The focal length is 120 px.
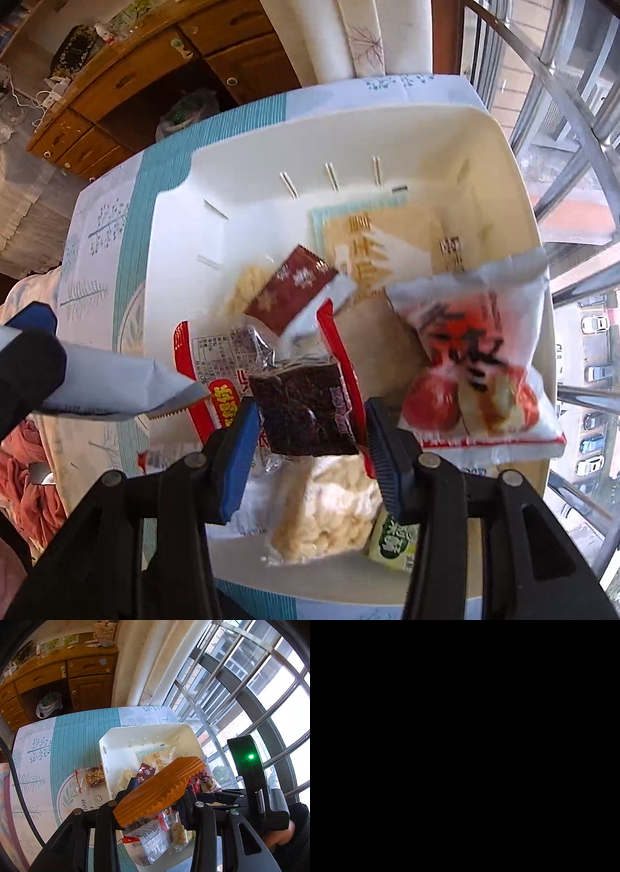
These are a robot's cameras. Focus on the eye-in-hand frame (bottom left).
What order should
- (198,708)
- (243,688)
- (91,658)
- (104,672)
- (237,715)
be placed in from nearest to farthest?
(243,688), (237,715), (198,708), (91,658), (104,672)

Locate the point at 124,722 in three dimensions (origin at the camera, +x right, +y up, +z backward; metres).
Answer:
(-0.099, 0.094, -0.375)

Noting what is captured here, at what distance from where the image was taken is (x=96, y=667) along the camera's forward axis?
594 millimetres

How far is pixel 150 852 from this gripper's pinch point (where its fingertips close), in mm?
125

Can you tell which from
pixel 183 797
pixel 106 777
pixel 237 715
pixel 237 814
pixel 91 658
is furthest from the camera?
pixel 91 658

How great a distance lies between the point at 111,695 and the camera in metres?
0.859

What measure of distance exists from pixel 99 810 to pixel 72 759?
0.889 ft

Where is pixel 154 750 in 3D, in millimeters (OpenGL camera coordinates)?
(1, 4, -358)

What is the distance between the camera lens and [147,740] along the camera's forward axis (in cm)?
34.0

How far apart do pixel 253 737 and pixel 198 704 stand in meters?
0.270

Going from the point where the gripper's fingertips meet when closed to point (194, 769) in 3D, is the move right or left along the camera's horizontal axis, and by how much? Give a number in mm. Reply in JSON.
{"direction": "right", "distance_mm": 32}

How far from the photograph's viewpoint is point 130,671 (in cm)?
32.9

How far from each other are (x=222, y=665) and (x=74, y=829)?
1.687 feet

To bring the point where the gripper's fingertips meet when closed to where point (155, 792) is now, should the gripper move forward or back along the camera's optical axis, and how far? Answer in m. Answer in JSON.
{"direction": "back", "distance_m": 0.052}

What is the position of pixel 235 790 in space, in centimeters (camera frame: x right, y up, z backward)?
(13.9, -6.8, -16.4)

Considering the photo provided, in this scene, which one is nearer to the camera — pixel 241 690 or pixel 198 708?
pixel 241 690

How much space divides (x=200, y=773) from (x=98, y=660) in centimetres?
85.4

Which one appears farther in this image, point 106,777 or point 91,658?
point 91,658

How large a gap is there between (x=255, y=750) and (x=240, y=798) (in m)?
0.081

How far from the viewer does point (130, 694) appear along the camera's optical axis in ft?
1.263

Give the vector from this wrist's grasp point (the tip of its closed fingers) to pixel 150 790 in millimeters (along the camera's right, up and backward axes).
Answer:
(-3, 8, 50)

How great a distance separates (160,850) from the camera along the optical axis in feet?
0.514

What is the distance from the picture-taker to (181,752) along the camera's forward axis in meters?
0.367

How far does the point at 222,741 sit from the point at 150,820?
0.357m

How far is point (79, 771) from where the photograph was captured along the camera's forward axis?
0.863 ft

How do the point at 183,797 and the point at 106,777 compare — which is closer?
the point at 183,797

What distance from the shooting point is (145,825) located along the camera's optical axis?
18.9 cm
